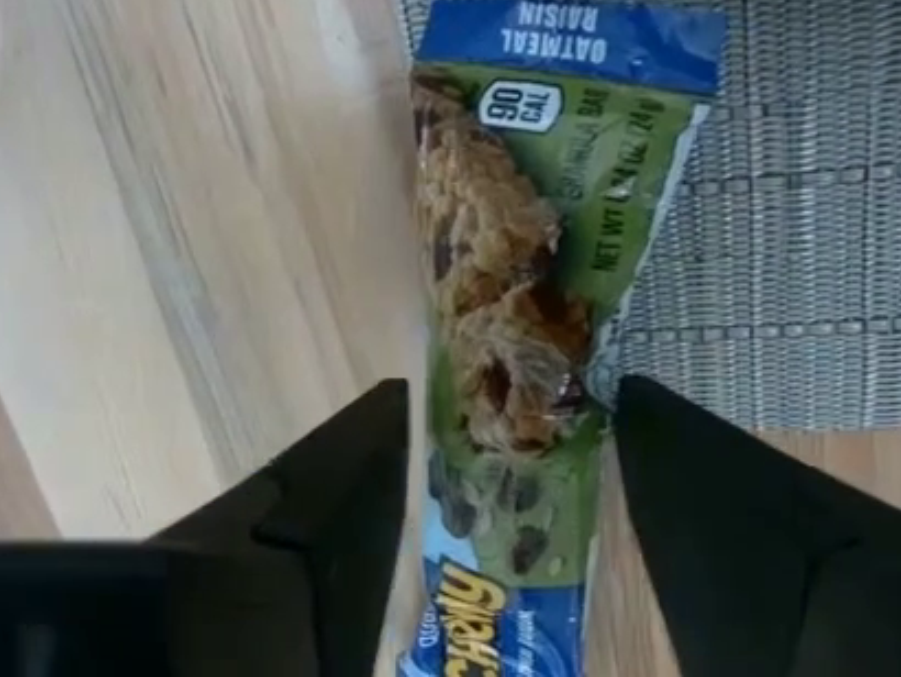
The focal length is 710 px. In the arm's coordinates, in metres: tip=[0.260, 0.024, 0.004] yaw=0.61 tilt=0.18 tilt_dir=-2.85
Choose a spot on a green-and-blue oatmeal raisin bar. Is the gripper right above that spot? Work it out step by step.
Green-and-blue oatmeal raisin bar: pixel (515, 304)
Where the gripper would land: (519, 412)
Offset right in the picture ≈ 0.000 m
Offset up in the picture ≈ 0.023 m
Picture right, in the arm's axes = (cos(yaw), sin(yaw)) = (cos(0.61), sin(0.61)) = (0.820, 0.573)
Picture up, in the arm's axes = (-sin(yaw), cos(yaw)) = (-0.573, 0.820)
Move = offset right × picture right + offset up × picture up = 0.000 × (0.820, 0.573) + 0.023 × (-0.573, 0.820) = (-0.013, 0.019) m
Target = tip + move = (0.260, 0.024) + (-0.013, 0.019) = (0.247, 0.043) m
Distance to move = √((-0.013)² + 0.019²) = 0.023 m
Lined up (within 0.02 m)? 0.023 ≥ 0.02, so no
